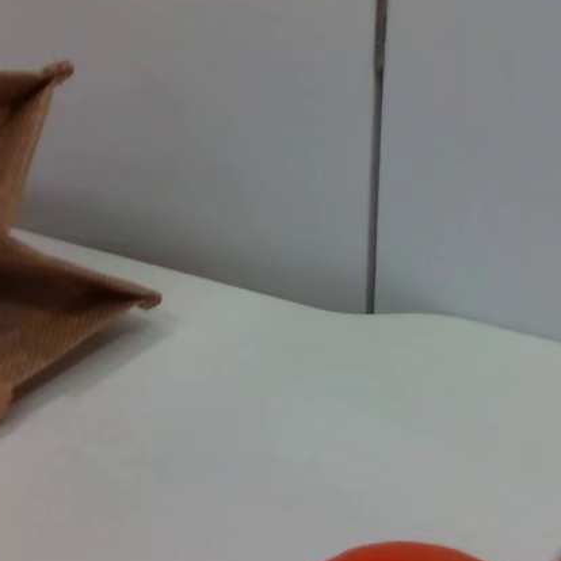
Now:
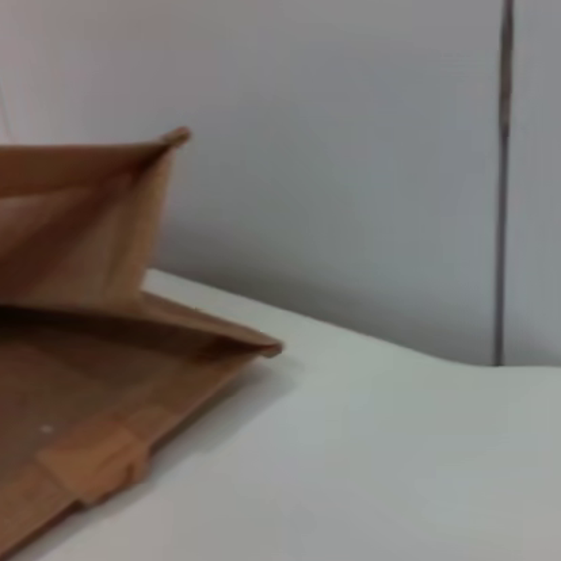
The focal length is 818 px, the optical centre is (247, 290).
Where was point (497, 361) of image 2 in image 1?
[370, 310]
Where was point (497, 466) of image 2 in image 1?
[368, 403]
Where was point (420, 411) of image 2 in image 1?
[295, 356]
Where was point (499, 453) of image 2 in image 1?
[369, 391]
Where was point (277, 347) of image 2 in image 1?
[153, 298]
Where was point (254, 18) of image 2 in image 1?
out of view
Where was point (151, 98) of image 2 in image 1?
[28, 45]
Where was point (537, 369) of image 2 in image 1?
[408, 318]
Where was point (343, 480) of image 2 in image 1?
[216, 418]
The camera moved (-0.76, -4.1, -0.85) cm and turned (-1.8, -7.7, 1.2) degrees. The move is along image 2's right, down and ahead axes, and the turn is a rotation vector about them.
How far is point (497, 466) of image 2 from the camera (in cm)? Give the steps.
Match in image 1: (368, 403)
Lens distortion: small
With the camera's turn undone = (368, 403) rotated by (1.8, 7.7, -1.2) degrees = (485, 376)
Shift in y = 376 - 466 = -90 px
Pixels from centre = 376 - 290 = 86 px
Depth = (focal length * move down - pixels from centre * move ahead) / shift = (818 * (-4.1) - 86 * (-0.85)) / (-90) = (-3353.8 - (-73.1)) / (-90) = -3280.7 / (-90) = 36.5 cm
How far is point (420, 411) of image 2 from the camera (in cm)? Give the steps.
Match in image 1: (295, 356)
Lens distortion: small
With the camera's turn undone = (295, 356) rotated by (1.8, 7.7, -1.2) degrees = (408, 329)
Shift in y = 329 - 411 = -82 px
Pixels from centre = 329 - 290 = 39 px
Depth = (focal length * move down - pixels from centre * move ahead) / shift = (818 * (-4.1) - 39 * (-0.85)) / (-82) = (-3353.8 - (-33.15)) / (-82) = -3320.65 / (-82) = 40.5 cm
